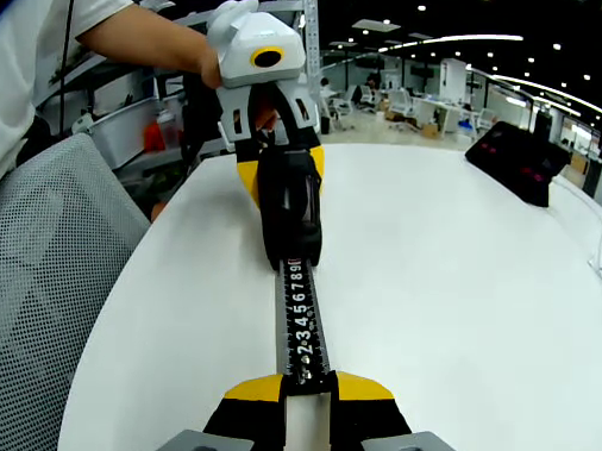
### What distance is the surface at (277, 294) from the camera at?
about 17.9 centimeters

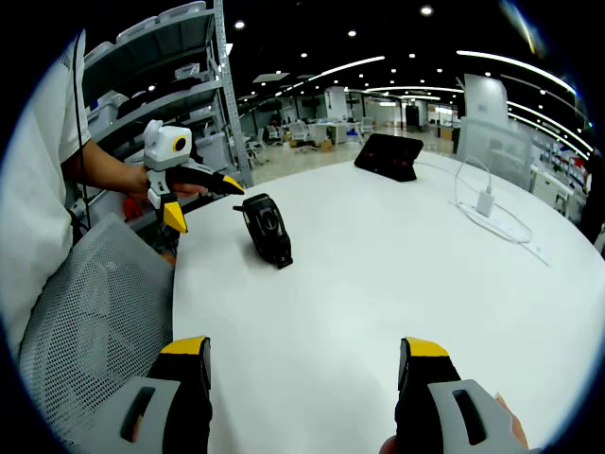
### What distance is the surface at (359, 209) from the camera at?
about 37.9 centimeters

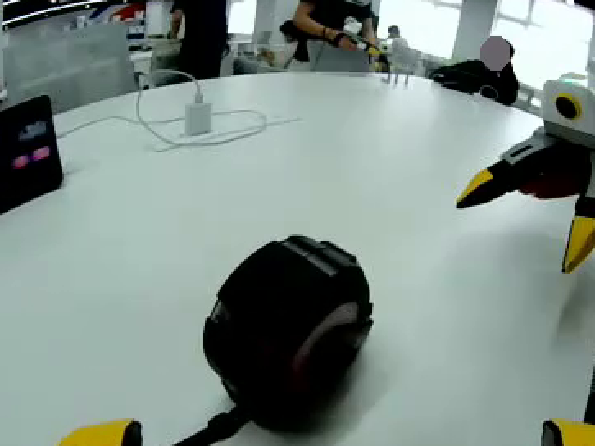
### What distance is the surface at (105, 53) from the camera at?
about 94.2 centimeters

